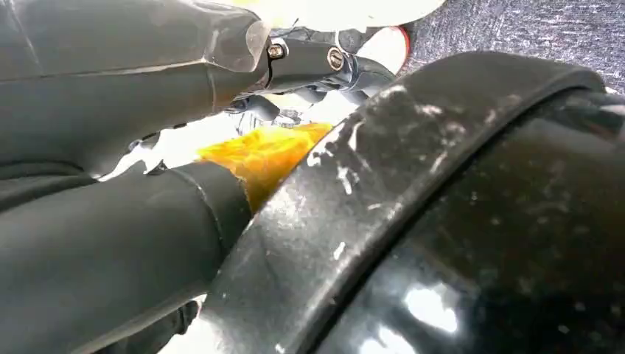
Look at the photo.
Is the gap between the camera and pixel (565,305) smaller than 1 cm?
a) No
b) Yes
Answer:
a
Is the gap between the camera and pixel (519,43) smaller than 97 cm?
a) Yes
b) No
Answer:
a
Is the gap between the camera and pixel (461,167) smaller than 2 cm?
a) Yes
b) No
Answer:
b
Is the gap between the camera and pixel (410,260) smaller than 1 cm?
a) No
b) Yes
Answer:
a
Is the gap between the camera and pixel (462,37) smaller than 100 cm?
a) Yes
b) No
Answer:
a
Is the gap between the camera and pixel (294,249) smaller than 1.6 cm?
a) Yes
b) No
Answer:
b
